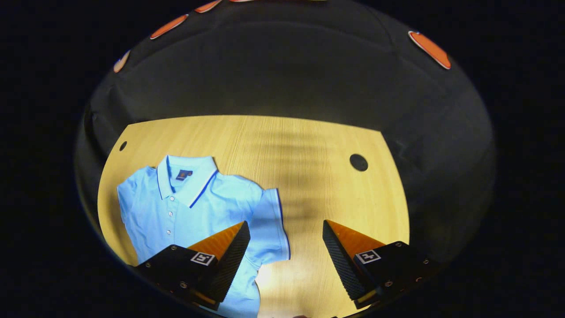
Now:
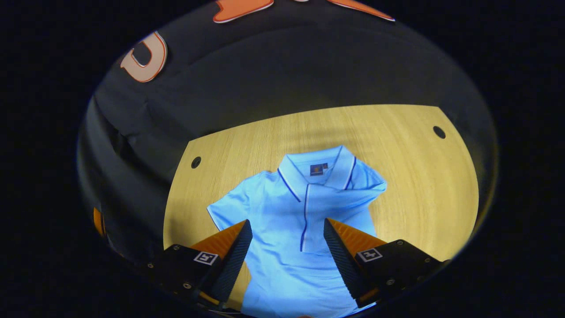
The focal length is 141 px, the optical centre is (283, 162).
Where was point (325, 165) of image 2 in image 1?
[191, 172]
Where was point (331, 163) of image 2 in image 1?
[194, 172]
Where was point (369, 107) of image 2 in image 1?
[276, 119]
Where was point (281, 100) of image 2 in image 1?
[187, 102]
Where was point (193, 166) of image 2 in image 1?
[120, 149]
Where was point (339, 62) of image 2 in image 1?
[234, 66]
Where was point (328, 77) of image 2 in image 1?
[224, 82]
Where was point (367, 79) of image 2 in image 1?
[269, 86]
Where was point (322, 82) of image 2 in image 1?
[218, 87]
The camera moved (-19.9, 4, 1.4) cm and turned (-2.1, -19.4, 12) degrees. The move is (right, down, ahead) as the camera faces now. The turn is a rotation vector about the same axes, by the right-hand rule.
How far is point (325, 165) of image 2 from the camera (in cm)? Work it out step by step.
In image 1: (191, 172)
Lens distortion: too large to triangulate
Depth: about 31.1 cm
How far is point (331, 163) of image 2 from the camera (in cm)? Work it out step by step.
In image 1: (194, 172)
Lens distortion: too large to triangulate
Depth: about 30.9 cm
